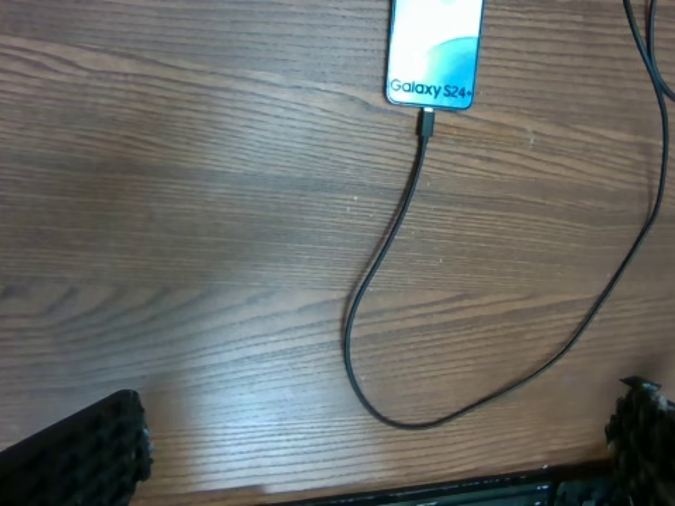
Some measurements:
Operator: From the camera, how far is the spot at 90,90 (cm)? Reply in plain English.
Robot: Maybe 31.2 cm.
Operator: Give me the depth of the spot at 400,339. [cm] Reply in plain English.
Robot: Approximately 41.4 cm.
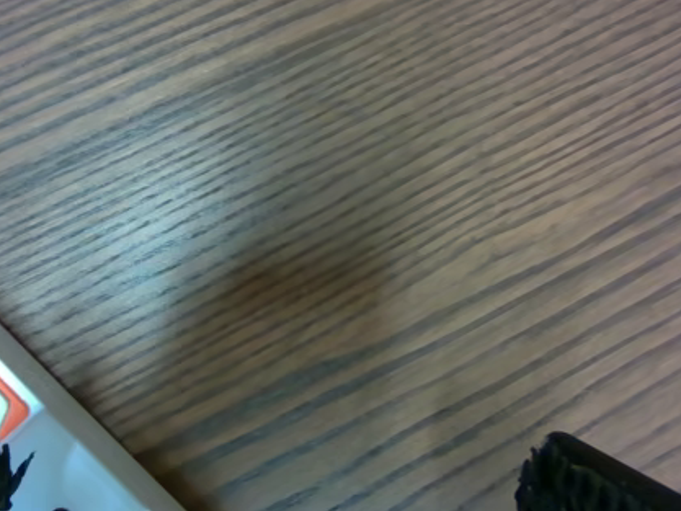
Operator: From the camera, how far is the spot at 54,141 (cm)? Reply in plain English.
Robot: Maybe 13.5 cm.
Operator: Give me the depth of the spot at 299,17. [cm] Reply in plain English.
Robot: Approximately 15.0 cm.
